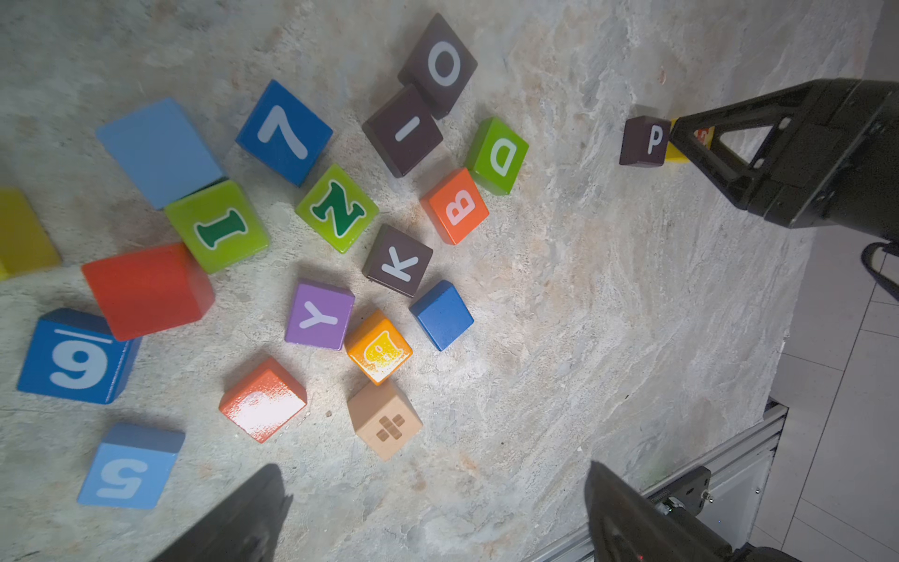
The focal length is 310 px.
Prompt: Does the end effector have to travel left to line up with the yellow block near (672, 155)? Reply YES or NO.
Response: NO

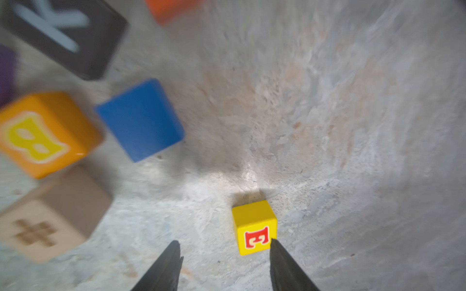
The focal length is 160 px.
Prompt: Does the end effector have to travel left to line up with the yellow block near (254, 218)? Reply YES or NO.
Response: NO

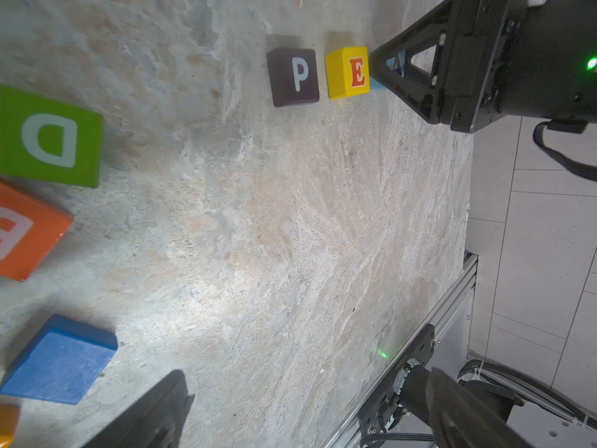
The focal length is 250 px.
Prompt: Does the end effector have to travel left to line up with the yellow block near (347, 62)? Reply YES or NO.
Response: NO

